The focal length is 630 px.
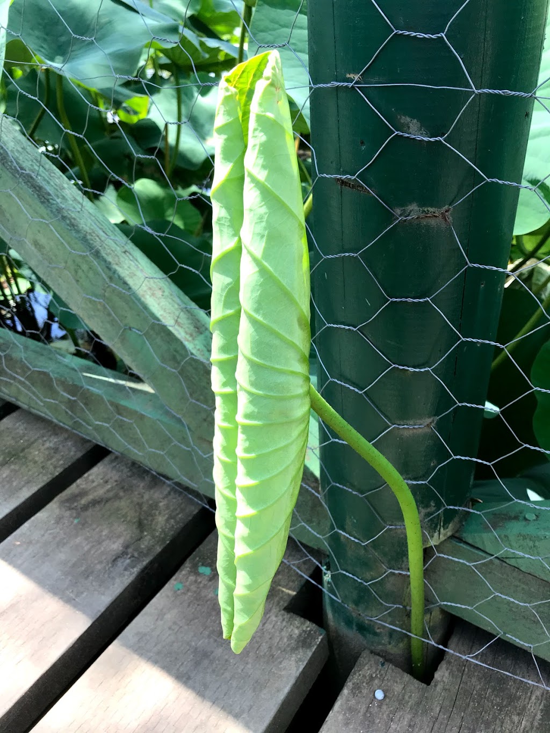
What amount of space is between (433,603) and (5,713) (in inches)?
17.9

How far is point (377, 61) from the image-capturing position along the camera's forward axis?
15.4 inches

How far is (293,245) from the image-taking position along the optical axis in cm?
32

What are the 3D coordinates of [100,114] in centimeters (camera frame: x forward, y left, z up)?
(122, 34, 49)

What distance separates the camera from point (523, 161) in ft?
1.48

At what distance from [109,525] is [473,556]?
0.48 m

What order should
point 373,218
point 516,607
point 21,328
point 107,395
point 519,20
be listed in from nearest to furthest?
point 519,20 → point 373,218 → point 516,607 → point 107,395 → point 21,328

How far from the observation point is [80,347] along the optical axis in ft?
4.09

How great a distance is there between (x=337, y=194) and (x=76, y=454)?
66 centimetres

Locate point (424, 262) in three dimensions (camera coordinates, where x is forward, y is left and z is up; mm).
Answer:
(457, -109, 76)

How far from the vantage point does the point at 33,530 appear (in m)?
0.83

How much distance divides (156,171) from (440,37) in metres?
1.11

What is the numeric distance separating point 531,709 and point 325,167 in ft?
1.84

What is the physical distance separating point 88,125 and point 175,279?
1.41ft

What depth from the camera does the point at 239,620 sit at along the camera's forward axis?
0.42 metres

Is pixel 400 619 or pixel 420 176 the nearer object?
pixel 420 176

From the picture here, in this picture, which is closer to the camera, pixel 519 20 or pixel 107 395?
pixel 519 20

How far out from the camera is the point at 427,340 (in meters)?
0.49

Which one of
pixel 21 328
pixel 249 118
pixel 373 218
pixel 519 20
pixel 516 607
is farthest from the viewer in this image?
pixel 21 328

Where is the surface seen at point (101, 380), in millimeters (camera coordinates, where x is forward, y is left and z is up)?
(894, 248, -21)

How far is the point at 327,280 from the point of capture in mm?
509

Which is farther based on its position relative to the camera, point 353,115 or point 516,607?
point 516,607

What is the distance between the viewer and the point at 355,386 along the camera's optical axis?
54cm
